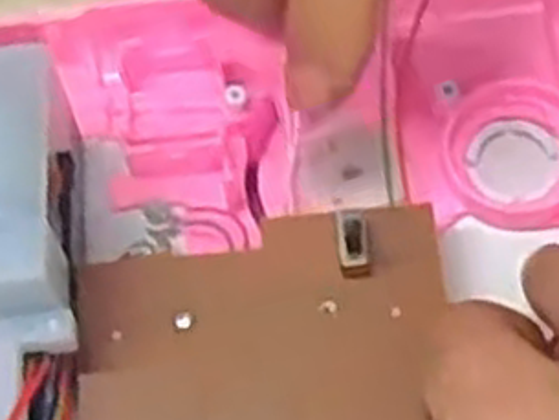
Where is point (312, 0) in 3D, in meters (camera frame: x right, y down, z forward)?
(0.006, -0.038, 0.236)

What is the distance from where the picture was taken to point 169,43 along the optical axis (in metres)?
0.283

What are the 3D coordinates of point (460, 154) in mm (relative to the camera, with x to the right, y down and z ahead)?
(39, -12, 276)

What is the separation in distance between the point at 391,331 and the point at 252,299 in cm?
2.8

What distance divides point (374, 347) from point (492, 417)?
5.2 centimetres

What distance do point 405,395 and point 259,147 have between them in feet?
0.216

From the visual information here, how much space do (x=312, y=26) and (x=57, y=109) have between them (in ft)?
0.168

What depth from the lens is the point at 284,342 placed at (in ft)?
0.819

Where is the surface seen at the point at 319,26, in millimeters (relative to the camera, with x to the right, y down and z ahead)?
(7, -34, 237)

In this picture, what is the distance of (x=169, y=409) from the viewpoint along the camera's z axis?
9.63 inches

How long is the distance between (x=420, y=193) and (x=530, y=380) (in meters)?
0.079

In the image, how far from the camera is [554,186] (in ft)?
0.885

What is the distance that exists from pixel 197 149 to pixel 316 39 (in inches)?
1.92

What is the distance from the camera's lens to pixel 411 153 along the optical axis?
0.903 feet

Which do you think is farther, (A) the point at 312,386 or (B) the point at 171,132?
(B) the point at 171,132

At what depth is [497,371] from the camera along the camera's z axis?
8.00 inches

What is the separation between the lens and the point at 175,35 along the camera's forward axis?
28.2 centimetres

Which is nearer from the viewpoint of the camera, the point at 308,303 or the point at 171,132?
the point at 308,303

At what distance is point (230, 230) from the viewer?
262 millimetres

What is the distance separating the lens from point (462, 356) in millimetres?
208
